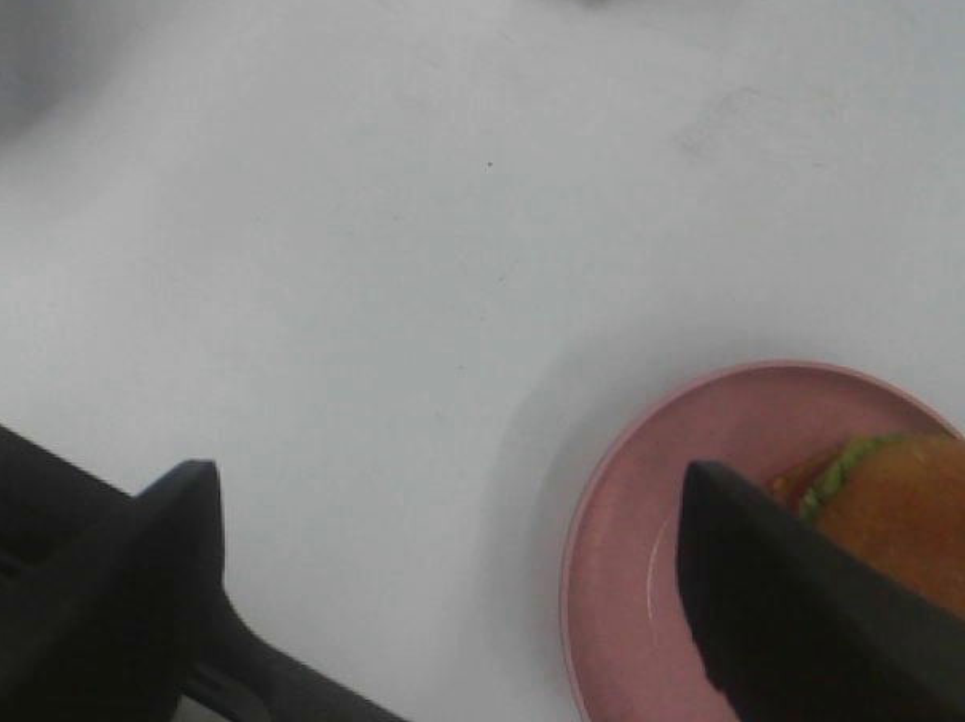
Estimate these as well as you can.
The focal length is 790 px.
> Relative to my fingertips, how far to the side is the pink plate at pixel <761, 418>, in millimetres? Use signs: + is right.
145
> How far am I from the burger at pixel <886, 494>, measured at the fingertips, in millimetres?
222
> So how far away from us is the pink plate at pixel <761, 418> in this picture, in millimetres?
366
